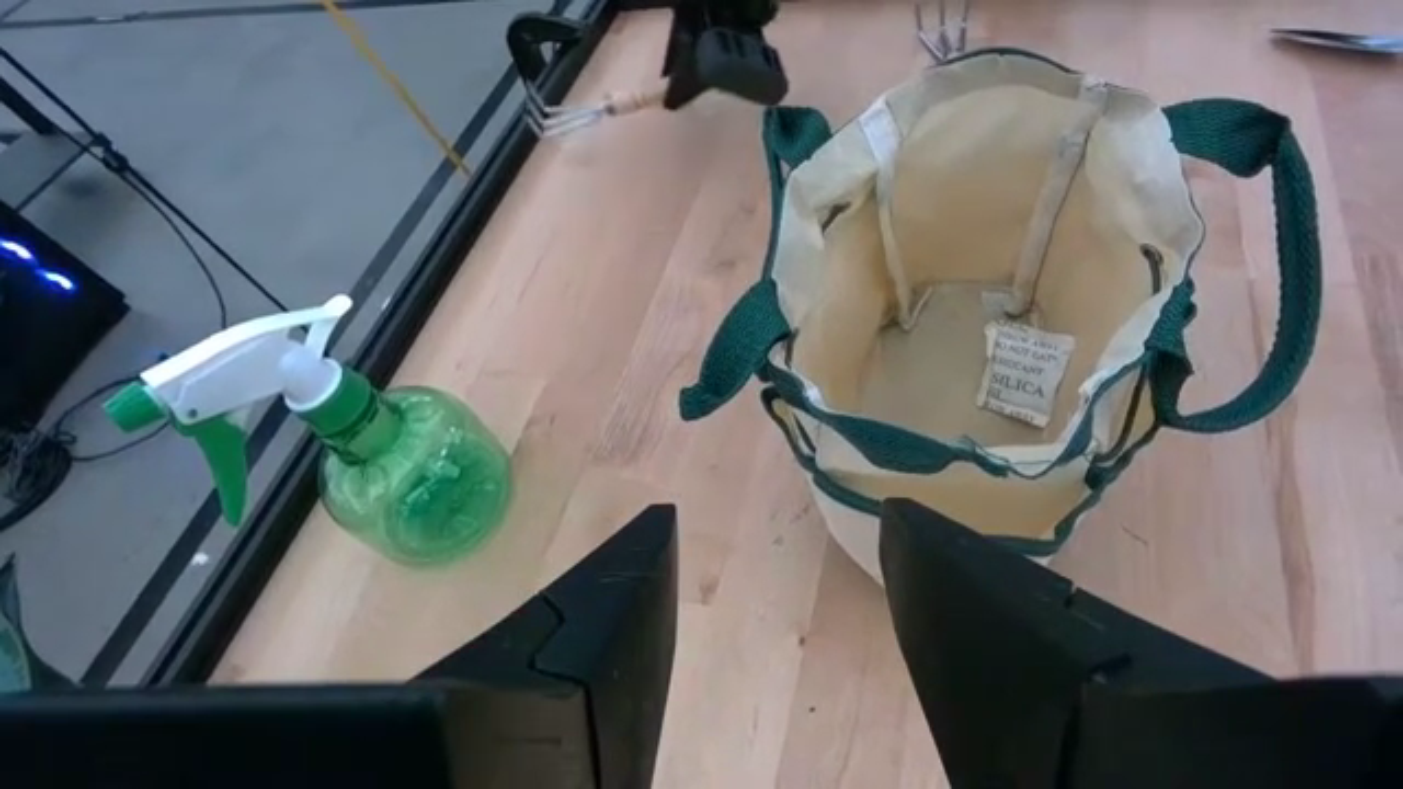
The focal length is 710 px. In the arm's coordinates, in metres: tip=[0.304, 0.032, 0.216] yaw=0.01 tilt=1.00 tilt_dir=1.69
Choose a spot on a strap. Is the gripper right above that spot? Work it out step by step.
Strap: at (1235, 134)
Going straight down, the gripper lands at: (830, 776)
Gap right in the picture ≈ 0.166 m
Gap up in the picture ≈ 0.173 m
Picture right, in the arm's axes = (cos(yaw), sin(yaw)) = (cos(0.01), sin(0.01)) = (1.000, 0.010)
Picture up, in the arm's axes = (-sin(yaw), cos(yaw)) = (-0.010, 1.000)
Move = gap right * picture right + gap up * picture up = 0.166 * (1.000, 0.010) + 0.173 * (-0.010, 1.000) = (0.164, 0.175) m
Target = tip + move = (0.304, 0.032) + (0.164, 0.175) = (0.468, 0.207) m
Length of the move = sqrt(0.164^2 + 0.175^2) = 0.240 m
Lined up (within 0.02 m)? 0.240 >= 0.02, so no
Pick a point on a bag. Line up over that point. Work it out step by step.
Bag: at (961, 316)
Going straight down, the gripper lands at: (830, 776)
Gap right in the picture ≈ 0.095 m
Gap up in the picture ≈ 0.222 m
Picture right, in the arm's axes = (cos(yaw), sin(yaw)) = (cos(0.01), sin(0.01)) = (1.000, 0.010)
Picture up, in the arm's axes = (-sin(yaw), cos(yaw)) = (-0.010, 1.000)
Move = gap right * picture right + gap up * picture up = 0.095 * (1.000, 0.010) + 0.222 * (-0.010, 1.000) = (0.093, 0.223) m
Target = tip + move = (0.304, 0.032) + (0.093, 0.223) = (0.397, 0.255) m
Length of the move = sqrt(0.093^2 + 0.223^2) = 0.242 m
Lined up before the move (within 0.02 m)? 0.242 >= 0.02, so no
